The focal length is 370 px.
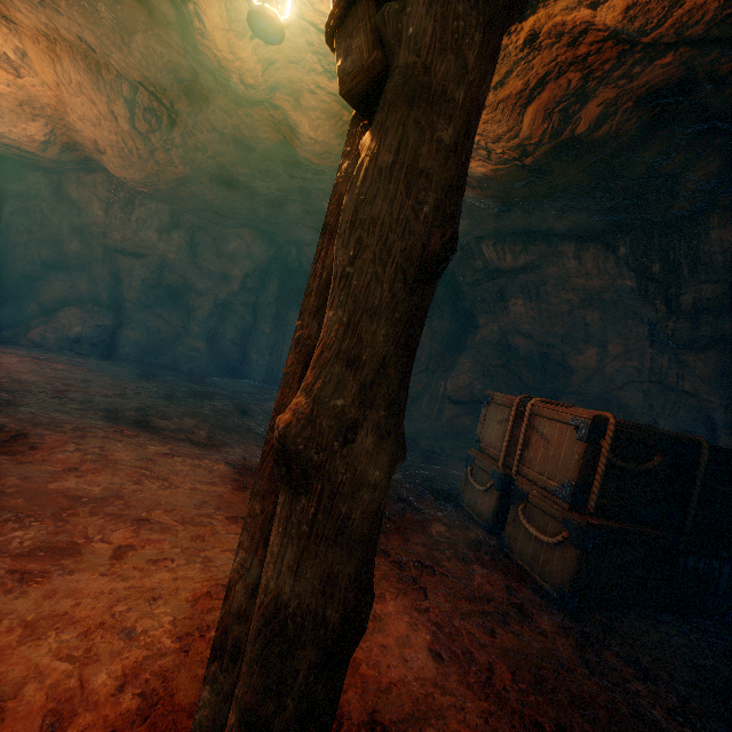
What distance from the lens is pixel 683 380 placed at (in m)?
6.64

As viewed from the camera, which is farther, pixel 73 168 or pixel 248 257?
pixel 248 257

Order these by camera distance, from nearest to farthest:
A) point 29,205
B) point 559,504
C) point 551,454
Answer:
point 559,504, point 551,454, point 29,205

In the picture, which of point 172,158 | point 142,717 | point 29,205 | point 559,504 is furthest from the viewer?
point 29,205

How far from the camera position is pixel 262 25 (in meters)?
2.32

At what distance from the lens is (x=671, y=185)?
5.18 m

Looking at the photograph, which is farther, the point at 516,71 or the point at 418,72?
the point at 516,71

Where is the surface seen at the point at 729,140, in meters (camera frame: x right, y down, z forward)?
(4.22, -2.63, 4.26)

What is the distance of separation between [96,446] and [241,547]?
3.32 metres

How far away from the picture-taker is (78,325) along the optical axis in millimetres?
9828

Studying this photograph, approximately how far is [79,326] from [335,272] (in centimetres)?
1155

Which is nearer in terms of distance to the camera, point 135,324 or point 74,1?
point 74,1

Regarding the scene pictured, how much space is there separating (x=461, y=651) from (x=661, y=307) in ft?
21.7

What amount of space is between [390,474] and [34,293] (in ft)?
44.7

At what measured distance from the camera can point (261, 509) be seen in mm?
1420

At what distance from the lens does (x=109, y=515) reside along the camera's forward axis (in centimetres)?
281

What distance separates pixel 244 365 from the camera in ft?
44.9

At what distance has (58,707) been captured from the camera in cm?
140

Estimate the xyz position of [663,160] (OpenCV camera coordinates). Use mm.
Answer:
(3857, -2658, 4738)

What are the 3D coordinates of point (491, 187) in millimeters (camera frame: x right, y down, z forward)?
(1758, -2512, 5137)

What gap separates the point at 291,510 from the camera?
116 centimetres

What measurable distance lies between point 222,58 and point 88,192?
8.36m

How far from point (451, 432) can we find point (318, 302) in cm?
878
